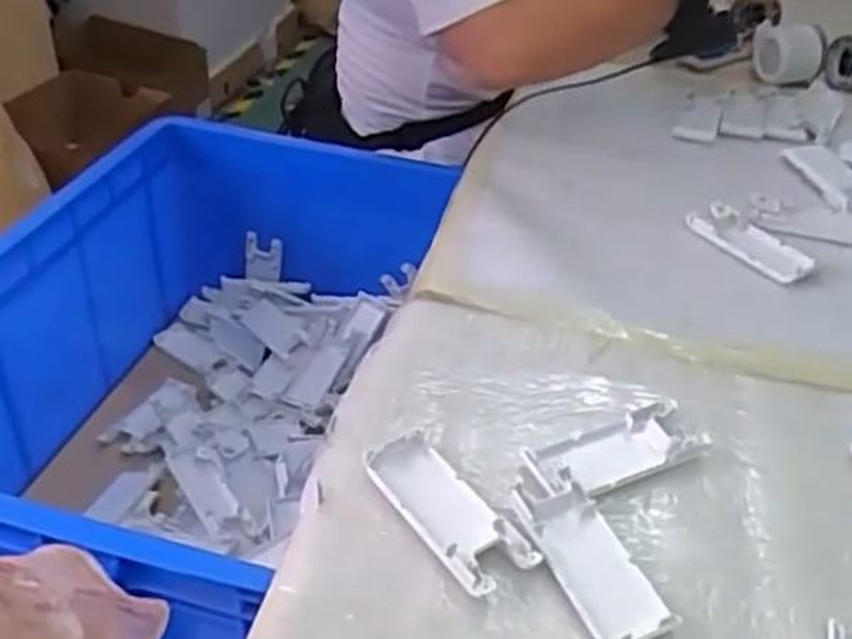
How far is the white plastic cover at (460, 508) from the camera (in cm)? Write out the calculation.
Endpoints: (366, 453), (495, 589)
Actual size ~ 9.8 cm
Apparent size = sqrt((495 - 366)**2 + (589 - 453)**2) = 187 px
Focal length ~ 910 px
Distance from the camera = focal length * actual size / apparent size = 910 * 9.8 / 187 = 47.7 cm
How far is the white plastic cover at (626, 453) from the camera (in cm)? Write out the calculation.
Endpoints: (545, 494), (703, 435)
Actual size ~ 9.5 cm
Apparent size = sqrt((703 - 545)**2 + (494 - 435)**2) = 169 px
Distance from the camera = focal length * actual size / apparent size = 910 * 9.5 / 169 = 51.2 cm
